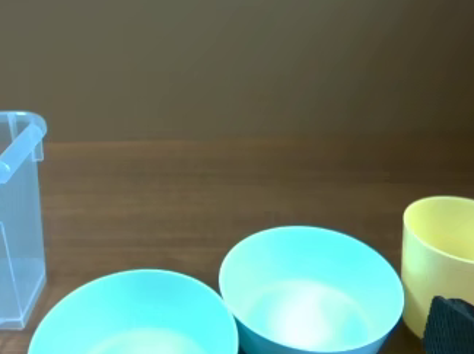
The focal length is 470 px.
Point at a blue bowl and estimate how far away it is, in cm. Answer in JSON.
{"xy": [133, 348], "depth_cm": 31.7}
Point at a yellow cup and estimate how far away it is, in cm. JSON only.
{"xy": [470, 244], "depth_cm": 33.8}
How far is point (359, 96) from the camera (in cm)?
63.1
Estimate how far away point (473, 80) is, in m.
0.629
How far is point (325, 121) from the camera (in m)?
0.643
